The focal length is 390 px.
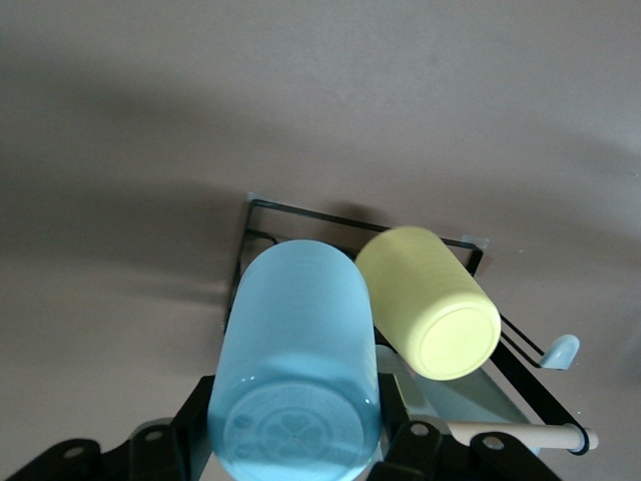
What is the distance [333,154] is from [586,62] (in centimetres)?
23.7

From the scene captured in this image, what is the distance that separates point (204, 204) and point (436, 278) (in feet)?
0.628

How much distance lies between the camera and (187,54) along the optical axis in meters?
0.272

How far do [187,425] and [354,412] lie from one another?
2.08 inches

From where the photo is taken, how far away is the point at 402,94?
314mm

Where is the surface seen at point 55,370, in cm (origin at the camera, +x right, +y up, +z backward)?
(-24.6, -11.5, -35.2)

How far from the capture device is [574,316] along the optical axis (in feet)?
1.532

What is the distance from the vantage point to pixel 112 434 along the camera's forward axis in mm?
396

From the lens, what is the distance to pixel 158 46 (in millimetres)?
266

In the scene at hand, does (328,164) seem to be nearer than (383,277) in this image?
No

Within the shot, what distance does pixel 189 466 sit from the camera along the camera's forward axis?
0.122 meters

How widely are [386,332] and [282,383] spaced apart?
153 millimetres

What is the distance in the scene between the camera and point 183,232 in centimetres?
32.5

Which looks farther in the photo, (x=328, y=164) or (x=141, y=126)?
(x=328, y=164)

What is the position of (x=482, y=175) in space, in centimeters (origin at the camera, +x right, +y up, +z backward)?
(14.8, 6.4, -36.0)

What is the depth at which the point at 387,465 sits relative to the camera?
9.0 centimetres

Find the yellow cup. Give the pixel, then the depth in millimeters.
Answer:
(429, 301), 237 millimeters
